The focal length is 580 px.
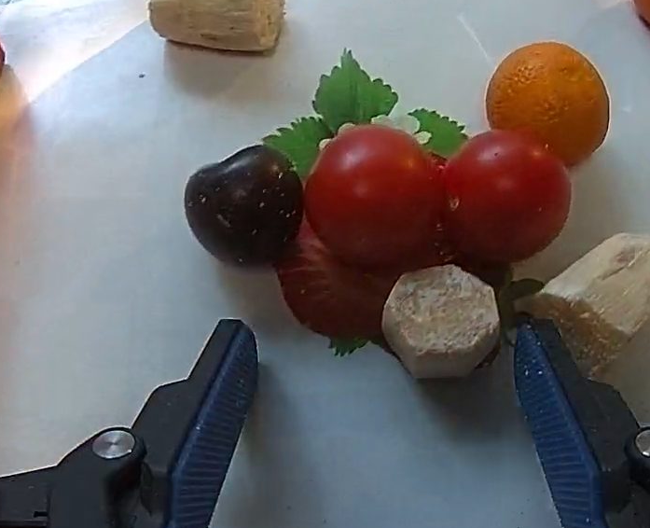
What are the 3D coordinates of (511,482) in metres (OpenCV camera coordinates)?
(0.041, 0.052, 0.121)

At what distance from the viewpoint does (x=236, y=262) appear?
13.3cm

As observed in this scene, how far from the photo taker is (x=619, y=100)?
166 mm

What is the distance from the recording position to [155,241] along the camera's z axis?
0.468 ft

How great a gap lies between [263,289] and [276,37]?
0.081 m

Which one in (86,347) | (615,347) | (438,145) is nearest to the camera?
(615,347)

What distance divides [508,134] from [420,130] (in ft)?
0.120

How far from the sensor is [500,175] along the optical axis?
0.401 ft

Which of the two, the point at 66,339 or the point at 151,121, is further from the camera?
the point at 151,121

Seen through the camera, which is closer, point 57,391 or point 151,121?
point 57,391

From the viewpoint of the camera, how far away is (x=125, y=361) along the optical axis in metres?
0.131

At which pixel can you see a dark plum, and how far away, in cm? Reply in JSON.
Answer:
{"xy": [243, 205], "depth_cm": 12.4}

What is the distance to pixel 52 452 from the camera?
0.121 m

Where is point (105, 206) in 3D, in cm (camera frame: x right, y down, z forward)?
(-5.9, -1.4, 14.6)

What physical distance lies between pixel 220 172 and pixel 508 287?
0.076 m

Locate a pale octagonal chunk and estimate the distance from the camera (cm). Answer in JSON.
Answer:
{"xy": [440, 336], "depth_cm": 11.6}

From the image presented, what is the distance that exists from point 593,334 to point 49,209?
0.139 m

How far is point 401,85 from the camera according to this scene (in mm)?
164

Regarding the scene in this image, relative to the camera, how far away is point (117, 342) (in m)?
0.132
